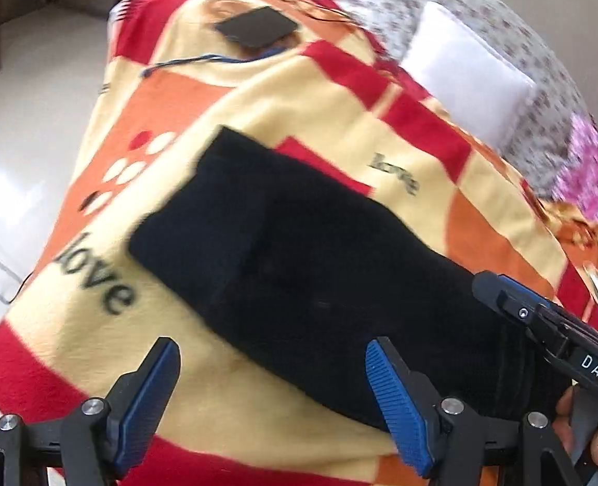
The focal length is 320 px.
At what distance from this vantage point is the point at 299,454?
128 mm

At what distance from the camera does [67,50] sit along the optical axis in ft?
3.17

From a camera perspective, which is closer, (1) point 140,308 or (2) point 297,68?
(1) point 140,308

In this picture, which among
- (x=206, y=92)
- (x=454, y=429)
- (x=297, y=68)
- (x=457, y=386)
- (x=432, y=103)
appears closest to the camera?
(x=454, y=429)

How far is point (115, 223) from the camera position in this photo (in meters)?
0.15

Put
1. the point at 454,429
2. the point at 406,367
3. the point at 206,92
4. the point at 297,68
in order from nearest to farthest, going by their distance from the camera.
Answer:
the point at 454,429 < the point at 406,367 < the point at 297,68 < the point at 206,92

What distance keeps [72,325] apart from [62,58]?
1.49m

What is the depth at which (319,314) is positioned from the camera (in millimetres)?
153

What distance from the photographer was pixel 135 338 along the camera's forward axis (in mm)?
129

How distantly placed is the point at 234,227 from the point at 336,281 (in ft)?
0.20

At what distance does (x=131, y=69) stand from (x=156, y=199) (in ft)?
1.22

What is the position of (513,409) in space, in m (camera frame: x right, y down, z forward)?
(0.163, 0.119, 0.175)

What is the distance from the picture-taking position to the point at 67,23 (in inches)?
42.50

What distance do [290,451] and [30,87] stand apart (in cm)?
138.6

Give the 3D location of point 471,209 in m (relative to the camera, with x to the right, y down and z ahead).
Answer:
(0.200, -0.040, 0.331)

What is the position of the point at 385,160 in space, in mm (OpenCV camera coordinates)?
(85, -80, 298)

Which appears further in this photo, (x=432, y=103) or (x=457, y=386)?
(x=432, y=103)

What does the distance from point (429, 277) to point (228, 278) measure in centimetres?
14.6

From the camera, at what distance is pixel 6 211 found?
55.5cm

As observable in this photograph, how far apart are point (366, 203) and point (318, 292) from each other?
78 mm

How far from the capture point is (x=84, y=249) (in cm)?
13.4

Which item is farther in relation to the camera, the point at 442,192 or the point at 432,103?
the point at 432,103

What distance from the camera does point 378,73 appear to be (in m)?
0.33
